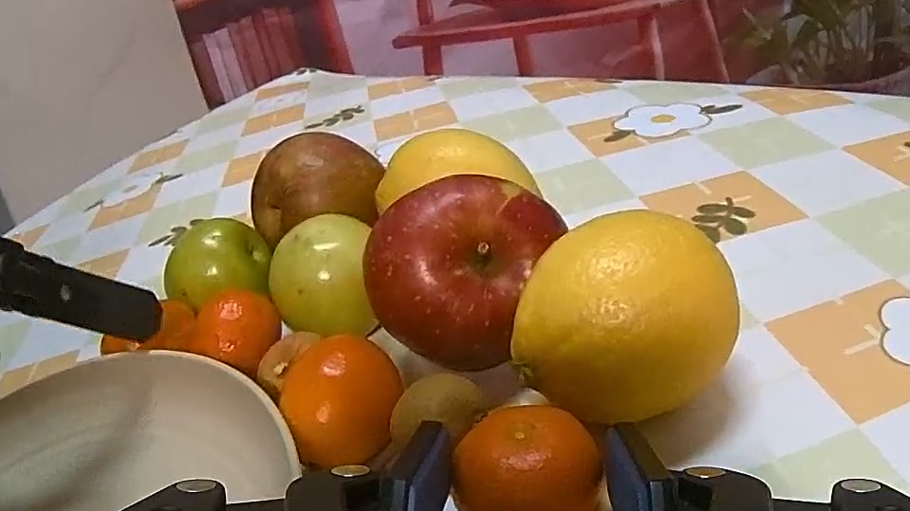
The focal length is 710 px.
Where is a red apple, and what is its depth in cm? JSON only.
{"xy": [462, 266], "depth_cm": 20.9}
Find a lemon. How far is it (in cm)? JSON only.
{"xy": [623, 315], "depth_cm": 17.1}
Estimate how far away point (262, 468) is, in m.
0.186
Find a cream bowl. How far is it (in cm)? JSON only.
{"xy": [67, 445], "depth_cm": 21.5}
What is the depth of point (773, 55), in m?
1.010
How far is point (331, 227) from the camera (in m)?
0.249
